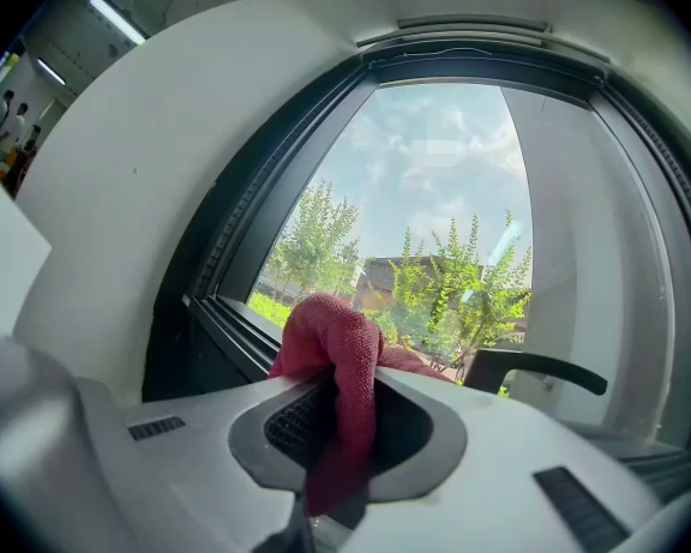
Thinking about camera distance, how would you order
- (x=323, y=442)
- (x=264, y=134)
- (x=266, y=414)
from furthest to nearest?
(x=264, y=134) > (x=323, y=442) > (x=266, y=414)

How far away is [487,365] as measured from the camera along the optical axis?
9.9 cm

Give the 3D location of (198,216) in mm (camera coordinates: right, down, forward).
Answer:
(-214, -88, 218)

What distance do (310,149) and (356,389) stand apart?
38.4 centimetres

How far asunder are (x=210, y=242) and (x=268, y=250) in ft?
0.306

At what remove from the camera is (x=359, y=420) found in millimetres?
73

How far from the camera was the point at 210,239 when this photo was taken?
23.1 cm

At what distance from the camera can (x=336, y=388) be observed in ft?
0.282

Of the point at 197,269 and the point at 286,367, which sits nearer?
the point at 286,367

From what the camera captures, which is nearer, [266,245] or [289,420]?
[289,420]

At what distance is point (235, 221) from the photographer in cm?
23.7

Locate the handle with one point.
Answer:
(545,366)

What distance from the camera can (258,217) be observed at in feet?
0.867

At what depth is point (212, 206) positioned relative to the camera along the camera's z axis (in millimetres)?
230

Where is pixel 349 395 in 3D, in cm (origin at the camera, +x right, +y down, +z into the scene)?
(0.2, 5.7, 7.7)

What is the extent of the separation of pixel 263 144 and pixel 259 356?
1.083ft

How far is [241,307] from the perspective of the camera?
235mm

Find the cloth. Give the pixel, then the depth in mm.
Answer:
(340, 365), 84 mm

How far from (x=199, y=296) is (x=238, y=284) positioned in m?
0.062
